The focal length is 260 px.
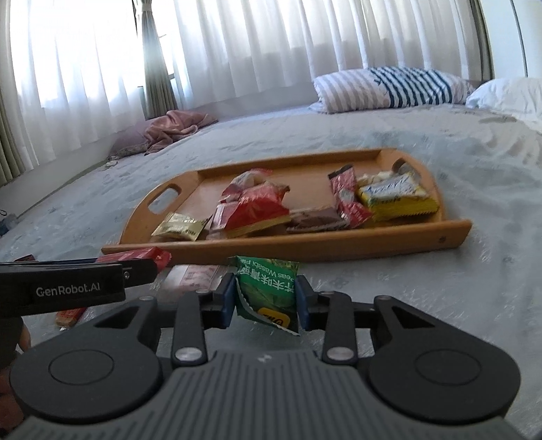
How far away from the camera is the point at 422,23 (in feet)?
3.51

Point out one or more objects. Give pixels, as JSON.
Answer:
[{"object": "red bar", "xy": [136, 256]}]

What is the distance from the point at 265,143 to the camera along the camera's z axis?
0.65m

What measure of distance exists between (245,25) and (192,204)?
1.57 metres

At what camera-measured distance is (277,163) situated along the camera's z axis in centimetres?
42.4

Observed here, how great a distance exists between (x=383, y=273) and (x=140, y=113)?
1675 millimetres

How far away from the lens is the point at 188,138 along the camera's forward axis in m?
1.10

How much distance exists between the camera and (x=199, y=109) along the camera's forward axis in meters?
1.67

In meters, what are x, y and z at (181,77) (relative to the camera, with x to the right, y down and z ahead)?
(-0.621, -0.997, 1.552)

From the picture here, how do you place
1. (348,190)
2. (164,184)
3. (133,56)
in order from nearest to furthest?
(348,190), (164,184), (133,56)

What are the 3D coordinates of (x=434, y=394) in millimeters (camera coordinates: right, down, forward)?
(35, 37, 37)

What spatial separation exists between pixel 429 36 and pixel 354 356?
6.165ft

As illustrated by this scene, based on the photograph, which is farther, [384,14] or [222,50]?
[222,50]

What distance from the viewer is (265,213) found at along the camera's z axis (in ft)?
0.77

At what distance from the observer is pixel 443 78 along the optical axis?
38.56 inches

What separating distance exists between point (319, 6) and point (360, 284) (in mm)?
1712

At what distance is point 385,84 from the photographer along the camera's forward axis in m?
1.03
